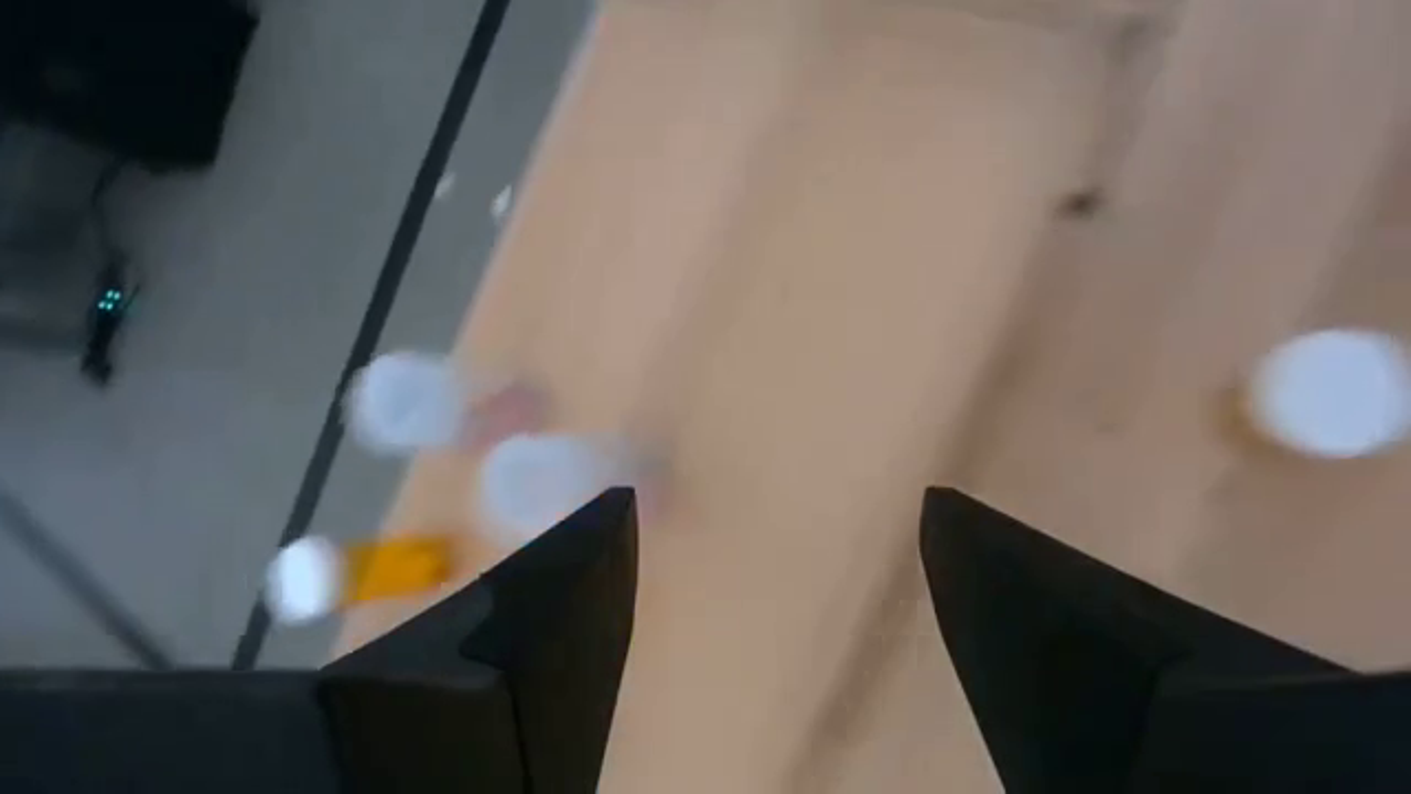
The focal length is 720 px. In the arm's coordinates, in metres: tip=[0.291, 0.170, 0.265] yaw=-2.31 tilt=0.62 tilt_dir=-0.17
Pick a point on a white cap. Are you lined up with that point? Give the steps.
White cap: at (1330, 389)
Spot straight below the gripper: (886, 523)
Error right in the image ≈ 0.144 m
Error up in the image ≈ 0.045 m
Image right, in the arm's axes = (cos(yaw), sin(yaw)) = (cos(-2.31), sin(-2.31)) = (-0.674, -0.739)
Image up, in the arm's axes = (-sin(yaw), cos(yaw)) = (0.739, -0.674)
Move = error right × image right + error up × image up = 0.144 × (-0.674, -0.739) + 0.045 × (0.739, -0.674) = (-0.064, -0.137) m
Target = tip + move = (0.291, 0.170) + (-0.064, -0.137) = (0.227, 0.033) m
Length of the move = √((-0.064)² + (-0.137)²) = 0.151 m
Lined up (within 0.02 m)? 0.151 ≥ 0.02, so no
